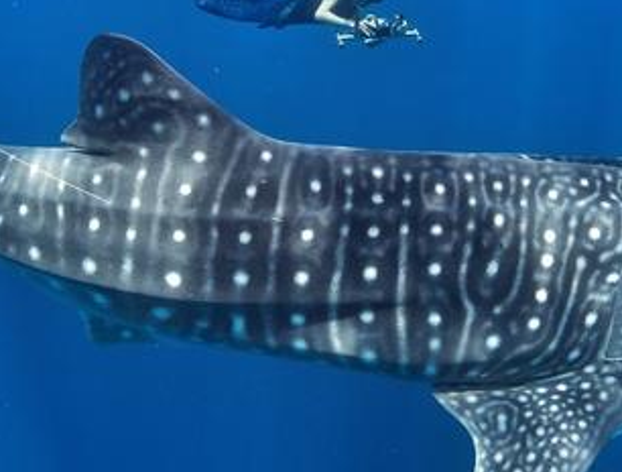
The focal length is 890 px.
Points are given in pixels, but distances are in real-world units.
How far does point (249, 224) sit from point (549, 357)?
167cm

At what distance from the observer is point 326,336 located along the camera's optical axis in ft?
14.9

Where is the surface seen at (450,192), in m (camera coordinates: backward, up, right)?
(-4.43, 0.22, 0.69)

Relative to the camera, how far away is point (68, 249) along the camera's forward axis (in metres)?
4.55

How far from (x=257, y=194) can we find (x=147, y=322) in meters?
1.00

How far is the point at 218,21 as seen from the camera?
11.5 m

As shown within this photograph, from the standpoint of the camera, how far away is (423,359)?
4.55 m

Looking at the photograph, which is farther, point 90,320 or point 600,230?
point 90,320

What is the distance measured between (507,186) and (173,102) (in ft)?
5.68

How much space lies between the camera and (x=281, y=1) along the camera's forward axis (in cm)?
662

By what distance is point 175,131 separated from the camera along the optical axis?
442 cm

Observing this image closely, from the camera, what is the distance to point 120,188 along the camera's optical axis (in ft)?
14.6

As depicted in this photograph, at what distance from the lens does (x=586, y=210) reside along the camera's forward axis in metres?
4.56

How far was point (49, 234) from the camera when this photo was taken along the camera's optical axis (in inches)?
180

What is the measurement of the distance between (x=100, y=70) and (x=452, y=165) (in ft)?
6.05

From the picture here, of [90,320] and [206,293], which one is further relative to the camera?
[90,320]

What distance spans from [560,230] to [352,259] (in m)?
1.06

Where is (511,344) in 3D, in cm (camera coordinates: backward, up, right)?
(-452, -54, 100)

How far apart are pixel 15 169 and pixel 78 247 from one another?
61 centimetres

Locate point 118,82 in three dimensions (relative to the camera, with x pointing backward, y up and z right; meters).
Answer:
(-4.41, 0.77, -0.96)

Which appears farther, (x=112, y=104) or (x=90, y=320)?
(x=90, y=320)
